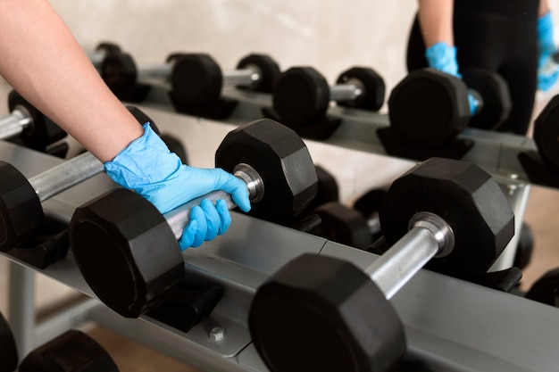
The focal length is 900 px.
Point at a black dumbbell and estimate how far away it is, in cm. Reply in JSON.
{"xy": [157, 234], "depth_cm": 95.6}
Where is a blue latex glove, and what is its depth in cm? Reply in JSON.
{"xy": [178, 186], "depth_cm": 111.7}
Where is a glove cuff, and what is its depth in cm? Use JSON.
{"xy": [144, 163], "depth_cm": 110.7}
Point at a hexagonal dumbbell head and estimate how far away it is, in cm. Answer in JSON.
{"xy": [456, 208], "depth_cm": 99.6}
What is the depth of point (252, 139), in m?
1.112
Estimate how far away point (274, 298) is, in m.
0.856
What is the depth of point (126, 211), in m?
0.956
